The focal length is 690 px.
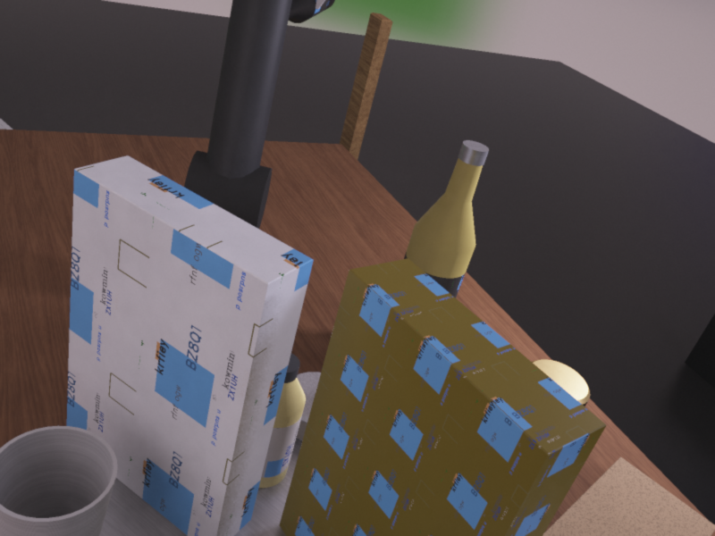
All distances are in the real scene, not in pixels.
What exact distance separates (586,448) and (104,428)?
0.426 metres

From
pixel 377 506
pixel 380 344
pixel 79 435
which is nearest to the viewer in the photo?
pixel 380 344

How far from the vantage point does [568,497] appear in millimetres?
762

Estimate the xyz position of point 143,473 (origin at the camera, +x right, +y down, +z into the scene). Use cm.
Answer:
(-19.1, 18.3, 61.4)

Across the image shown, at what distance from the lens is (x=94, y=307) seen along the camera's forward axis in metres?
0.570

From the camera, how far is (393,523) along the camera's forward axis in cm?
50.1

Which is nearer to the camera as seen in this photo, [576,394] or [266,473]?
[266,473]

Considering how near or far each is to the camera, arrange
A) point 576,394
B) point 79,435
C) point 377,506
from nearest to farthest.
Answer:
point 377,506, point 79,435, point 576,394

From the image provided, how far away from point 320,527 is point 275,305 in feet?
0.728

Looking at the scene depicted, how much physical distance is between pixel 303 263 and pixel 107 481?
0.776 feet

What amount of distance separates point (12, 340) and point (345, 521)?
0.446 meters

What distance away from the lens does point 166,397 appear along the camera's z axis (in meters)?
0.557

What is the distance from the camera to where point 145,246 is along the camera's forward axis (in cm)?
50.9

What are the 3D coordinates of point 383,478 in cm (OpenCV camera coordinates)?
(1.9, 15.4, 50.2)

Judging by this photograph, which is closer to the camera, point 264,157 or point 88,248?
point 88,248

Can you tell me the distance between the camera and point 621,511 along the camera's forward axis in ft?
2.377

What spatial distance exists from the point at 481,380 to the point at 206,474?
264 mm

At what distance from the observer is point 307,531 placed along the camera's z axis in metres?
0.602

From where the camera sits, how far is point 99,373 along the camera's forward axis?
1.966 ft

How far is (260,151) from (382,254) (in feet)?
1.224

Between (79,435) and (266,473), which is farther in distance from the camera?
(266,473)

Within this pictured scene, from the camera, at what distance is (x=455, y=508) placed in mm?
446

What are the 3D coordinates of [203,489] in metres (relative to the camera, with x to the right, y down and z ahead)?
(-0.128, 0.185, 0.573)
